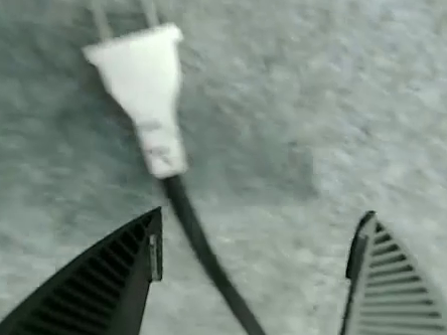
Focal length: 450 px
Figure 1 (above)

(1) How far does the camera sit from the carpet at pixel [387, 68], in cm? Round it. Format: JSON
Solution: {"result_cm": 13}
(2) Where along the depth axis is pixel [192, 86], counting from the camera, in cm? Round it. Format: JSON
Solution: {"result_cm": 12}
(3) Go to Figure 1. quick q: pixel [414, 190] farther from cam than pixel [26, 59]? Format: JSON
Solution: {"result": true}
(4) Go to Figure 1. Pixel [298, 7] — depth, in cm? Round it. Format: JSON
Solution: {"result_cm": 13}
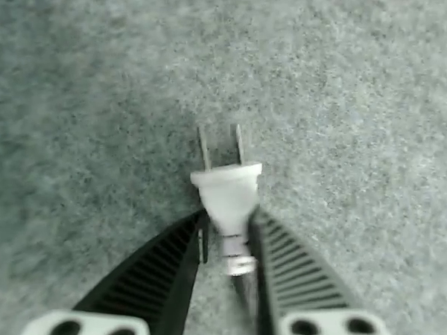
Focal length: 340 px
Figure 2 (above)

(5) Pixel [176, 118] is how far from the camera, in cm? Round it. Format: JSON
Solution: {"result_cm": 11}
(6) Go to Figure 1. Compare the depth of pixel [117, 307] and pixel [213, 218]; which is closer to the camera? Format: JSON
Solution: {"result": "pixel [117, 307]"}
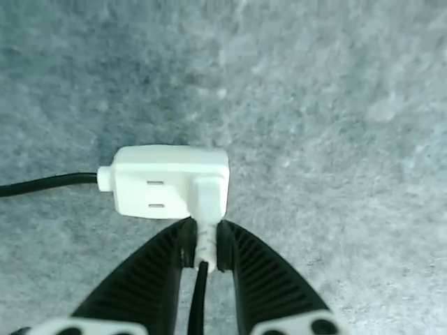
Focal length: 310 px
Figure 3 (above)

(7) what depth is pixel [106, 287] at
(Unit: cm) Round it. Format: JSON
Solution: {"result_cm": 9}
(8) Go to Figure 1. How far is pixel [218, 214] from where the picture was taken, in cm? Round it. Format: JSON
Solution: {"result_cm": 13}
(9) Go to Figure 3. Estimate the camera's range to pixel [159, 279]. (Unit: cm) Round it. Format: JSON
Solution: {"result_cm": 9}
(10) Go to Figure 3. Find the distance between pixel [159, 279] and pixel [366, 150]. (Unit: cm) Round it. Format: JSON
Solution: {"result_cm": 11}
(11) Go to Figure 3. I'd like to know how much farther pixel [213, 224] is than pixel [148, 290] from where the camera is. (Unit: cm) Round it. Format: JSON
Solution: {"result_cm": 4}
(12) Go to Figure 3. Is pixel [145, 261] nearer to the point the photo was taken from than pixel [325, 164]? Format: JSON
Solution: {"result": true}
